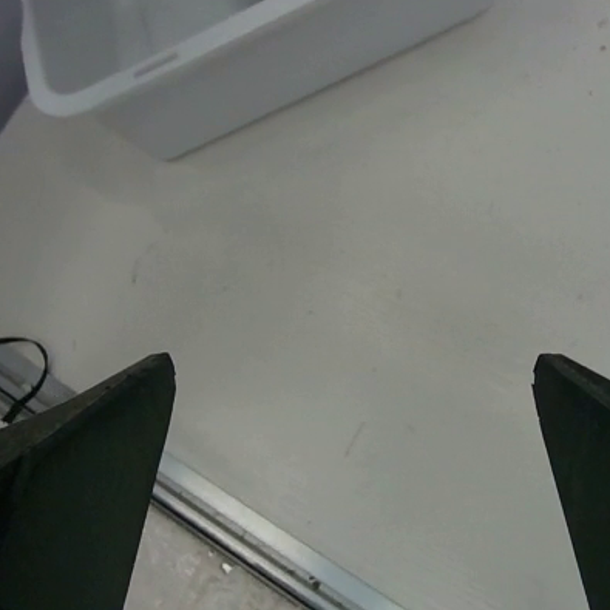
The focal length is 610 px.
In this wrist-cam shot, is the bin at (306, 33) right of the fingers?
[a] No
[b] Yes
a
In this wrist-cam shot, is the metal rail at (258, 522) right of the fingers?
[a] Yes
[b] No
b
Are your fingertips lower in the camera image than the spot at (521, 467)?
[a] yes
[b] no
b
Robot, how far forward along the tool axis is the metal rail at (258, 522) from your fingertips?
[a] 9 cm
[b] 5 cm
a
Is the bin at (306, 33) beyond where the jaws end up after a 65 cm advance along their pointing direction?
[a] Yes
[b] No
b
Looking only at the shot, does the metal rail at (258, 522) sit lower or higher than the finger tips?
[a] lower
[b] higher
a
